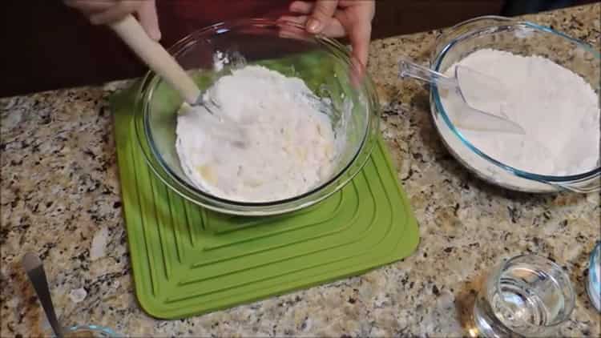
For this image, determine the depth of the glass mixing bowl at <279, 58>. Give it in cm. Number only. Answer: 99.5
I need the width of the ridged silicone mat at <252, 246>. Give it in cm. Number only. Answer: 28.5
For my lab report, what is the width of the plastic flour scoop at <469, 110> (cm)? Number only. Answer: 5.9
